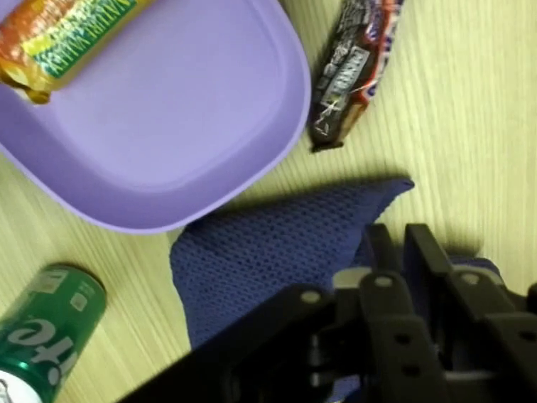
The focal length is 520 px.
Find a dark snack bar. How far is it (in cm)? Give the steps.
Pixel: (359, 52)
Opposite edges: (328, 40), (388, 61)
Size in the image = √((388 − 328)² + (61 − 40)²) = 64 px
Actual size ≈ 3.6 cm
Distance from the camera = focal length × actual size ÷ size in the image = 520 × 3.6 ÷ 64 = 29.2 cm
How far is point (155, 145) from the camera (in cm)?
33.6
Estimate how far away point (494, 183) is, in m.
0.342
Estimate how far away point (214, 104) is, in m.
0.322
